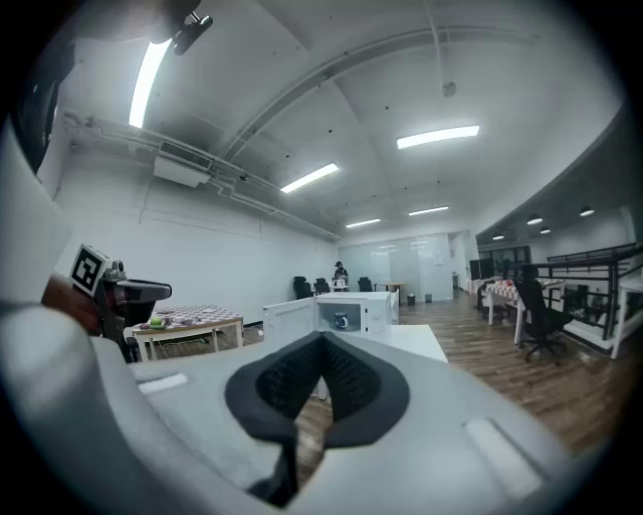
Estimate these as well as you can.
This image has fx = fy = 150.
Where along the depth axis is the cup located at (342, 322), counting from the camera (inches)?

roughly 37 in

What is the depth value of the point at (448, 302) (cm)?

roughly 418 cm

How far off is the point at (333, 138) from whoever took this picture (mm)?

roughly 2612 mm

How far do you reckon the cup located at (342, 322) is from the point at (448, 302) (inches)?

roughly 213 in

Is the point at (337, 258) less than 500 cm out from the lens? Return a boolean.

false

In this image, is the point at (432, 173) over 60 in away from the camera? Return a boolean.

true

